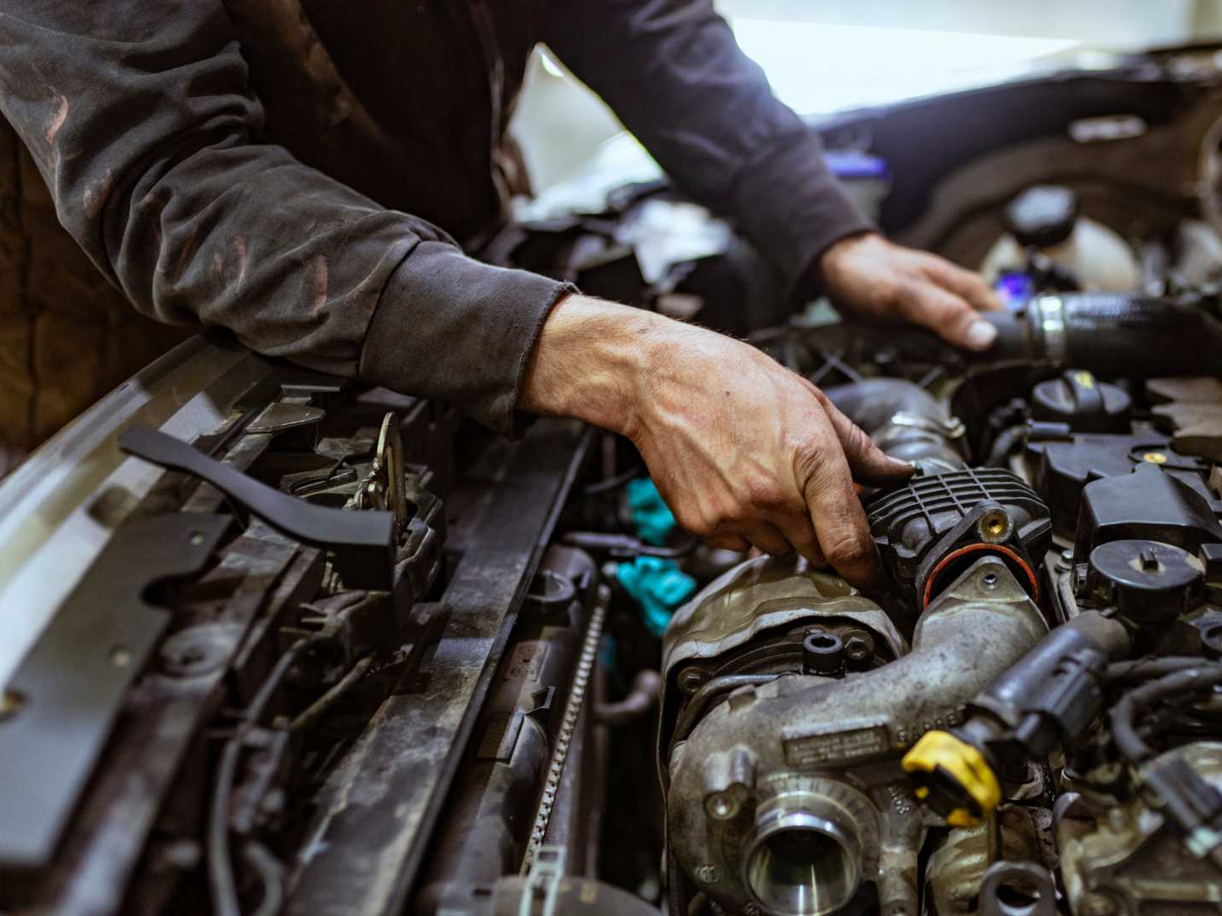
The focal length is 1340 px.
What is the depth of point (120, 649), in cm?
50.2
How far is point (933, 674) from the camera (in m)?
0.60
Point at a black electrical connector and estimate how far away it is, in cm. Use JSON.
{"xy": [1017, 719], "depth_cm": 54.5}
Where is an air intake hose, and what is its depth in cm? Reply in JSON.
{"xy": [1118, 336], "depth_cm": 88.6}
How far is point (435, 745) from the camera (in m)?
0.60
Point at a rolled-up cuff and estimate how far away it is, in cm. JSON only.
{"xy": [459, 332], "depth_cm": 69.7}
